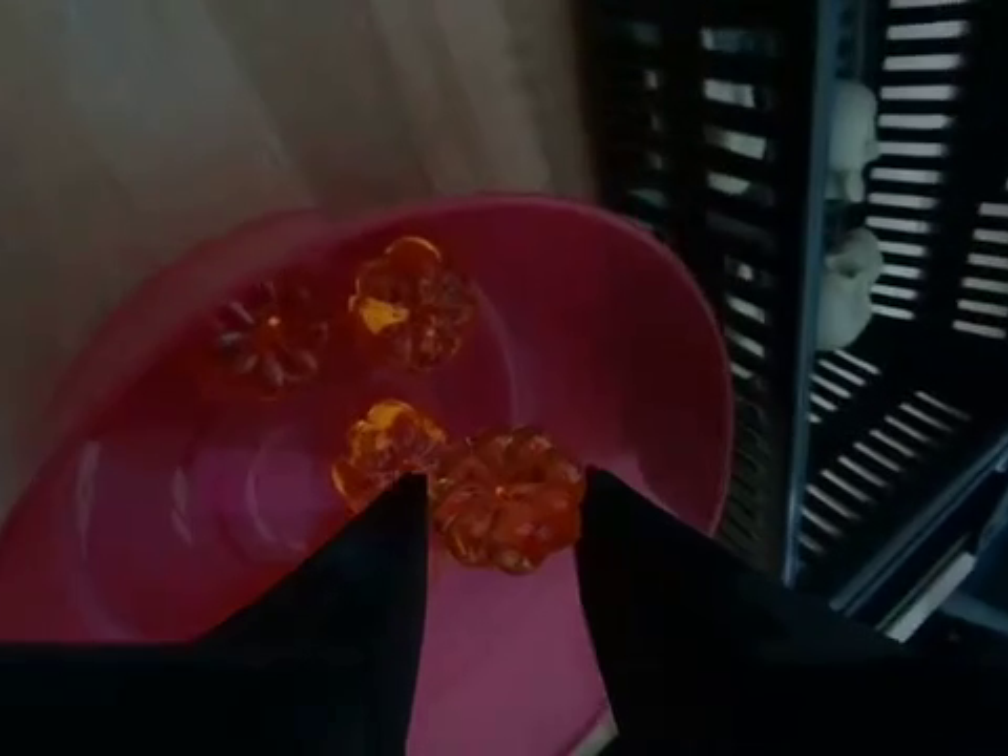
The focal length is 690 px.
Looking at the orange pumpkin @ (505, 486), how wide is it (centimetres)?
2.1 cm.
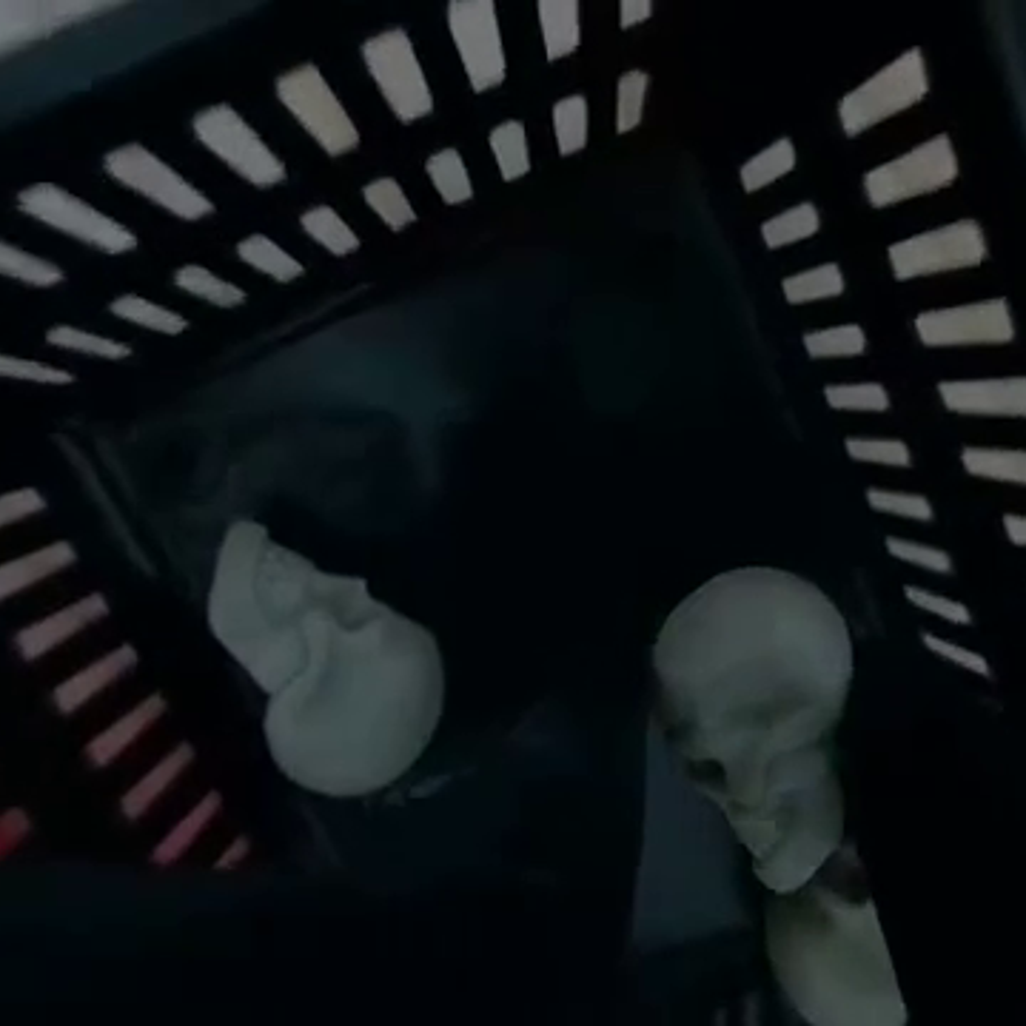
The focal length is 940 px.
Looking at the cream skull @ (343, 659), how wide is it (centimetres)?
1.8 cm.
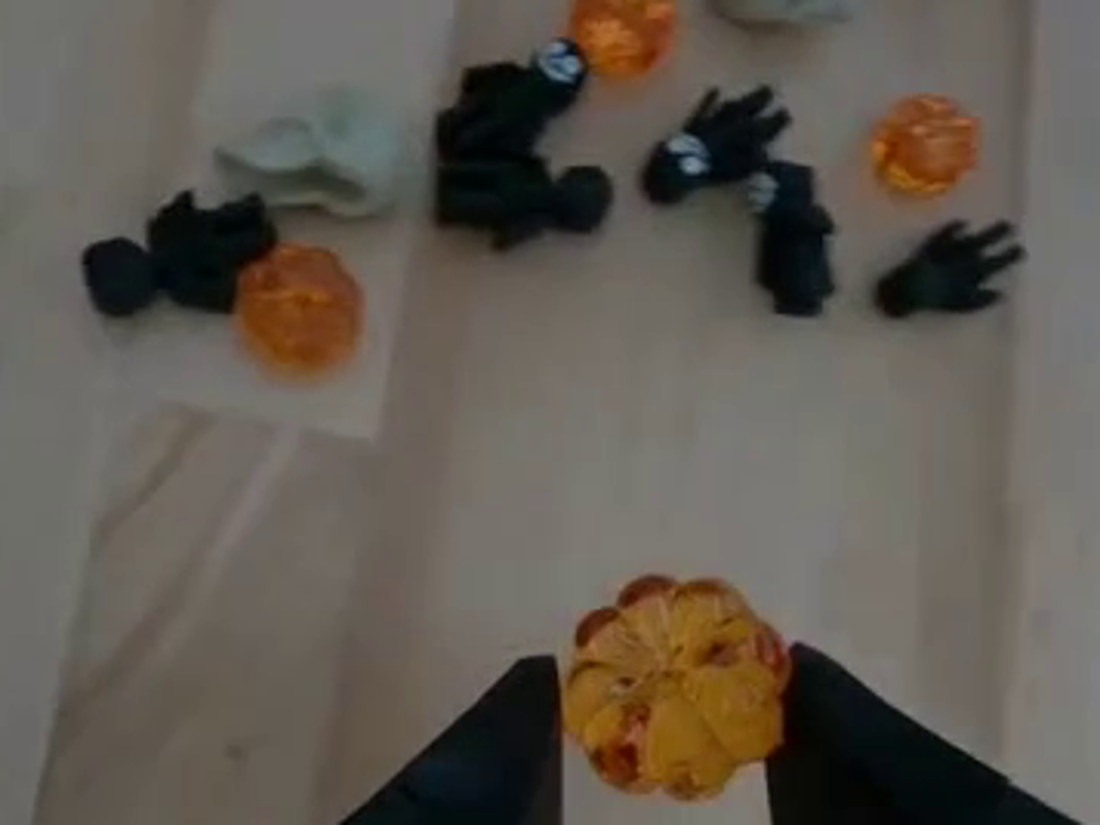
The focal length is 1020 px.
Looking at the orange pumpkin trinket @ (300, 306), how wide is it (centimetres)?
2.2 cm.
